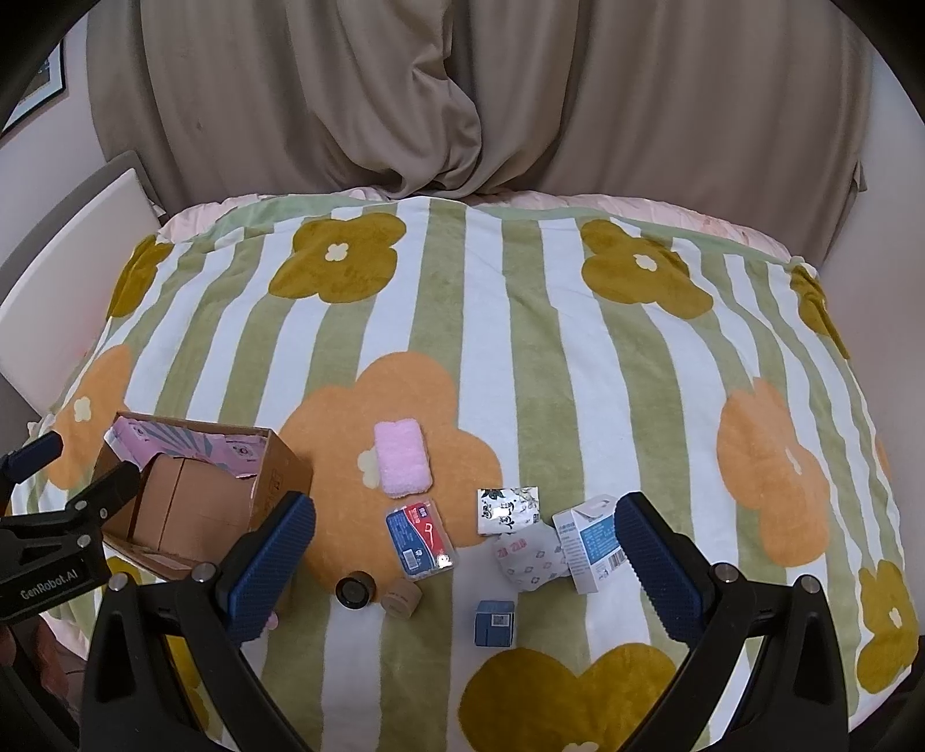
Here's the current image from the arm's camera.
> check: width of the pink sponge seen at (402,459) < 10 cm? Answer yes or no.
yes
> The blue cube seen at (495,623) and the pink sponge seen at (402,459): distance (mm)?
About 196 mm.
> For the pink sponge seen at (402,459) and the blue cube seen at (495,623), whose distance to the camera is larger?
The more distant is the pink sponge.
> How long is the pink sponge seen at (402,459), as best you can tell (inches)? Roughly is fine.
3 in end to end.
